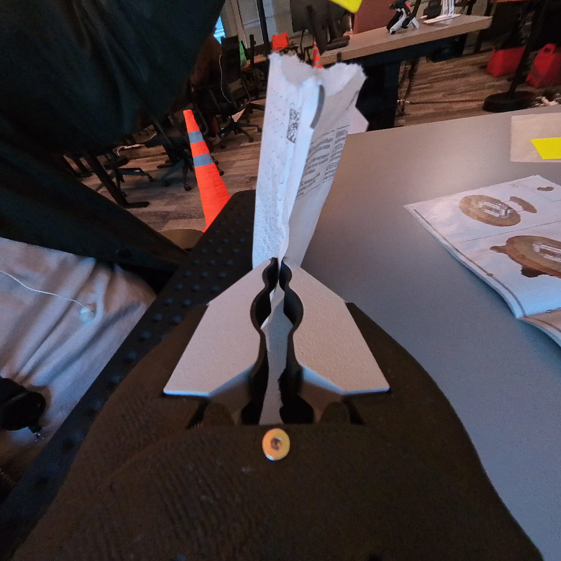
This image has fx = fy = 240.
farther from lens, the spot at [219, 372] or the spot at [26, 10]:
the spot at [26, 10]
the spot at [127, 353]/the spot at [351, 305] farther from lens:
the spot at [127, 353]
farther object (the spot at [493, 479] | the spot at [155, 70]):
the spot at [155, 70]
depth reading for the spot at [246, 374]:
6.9 centimetres
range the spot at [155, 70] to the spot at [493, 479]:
46.4 centimetres
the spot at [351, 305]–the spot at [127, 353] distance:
21.8 centimetres
